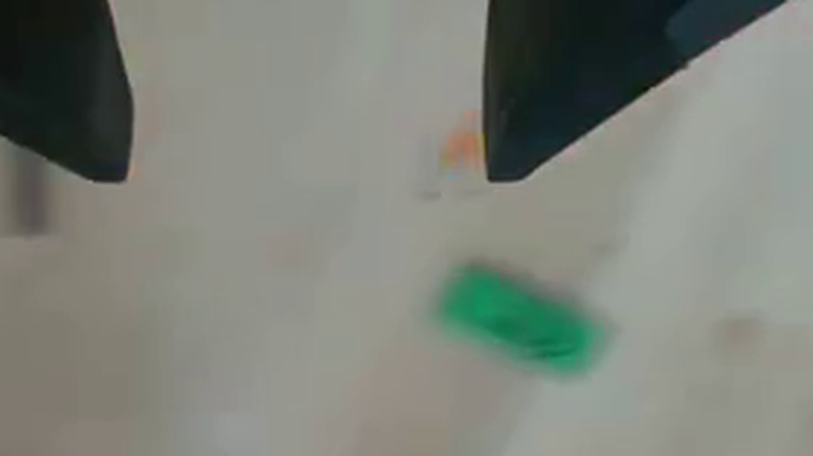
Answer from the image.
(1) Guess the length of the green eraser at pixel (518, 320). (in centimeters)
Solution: ~5.3 cm
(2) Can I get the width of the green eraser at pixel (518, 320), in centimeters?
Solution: ~2.4 cm
